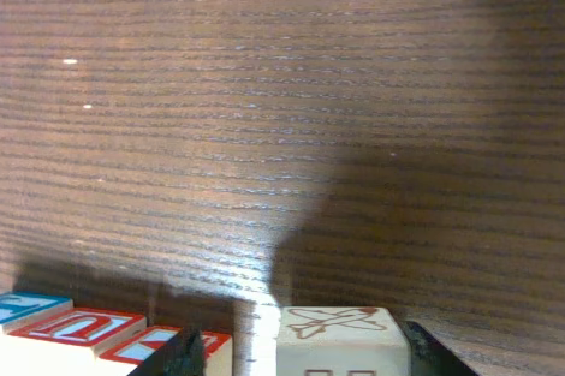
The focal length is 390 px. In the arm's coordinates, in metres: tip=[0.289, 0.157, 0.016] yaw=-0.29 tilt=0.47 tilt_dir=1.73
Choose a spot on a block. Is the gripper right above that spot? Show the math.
Block: at (342, 344)
Where the gripper would land: (293, 357)
Offset right in the picture ≈ 0.013 m
Offset up in the picture ≈ 0.007 m
Picture right, in the arm's axes = (cos(yaw), sin(yaw)) = (cos(-0.29), sin(-0.29)) = (0.958, -0.286)
Picture up, in the arm's axes = (-sin(yaw), cos(yaw)) = (0.286, 0.958)
Move = offset right × picture right + offset up × picture up = 0.013 × (0.958, -0.286) + 0.007 × (0.286, 0.958) = (0.014, 0.003) m
New position = tip + move = (0.289, 0.157) + (0.014, 0.003) = (0.303, 0.160) m
Distance to move = √(0.014² + 0.003²) = 0.014 m
Lined up (within 0.02 m)? 0.014 < 0.02, so yes
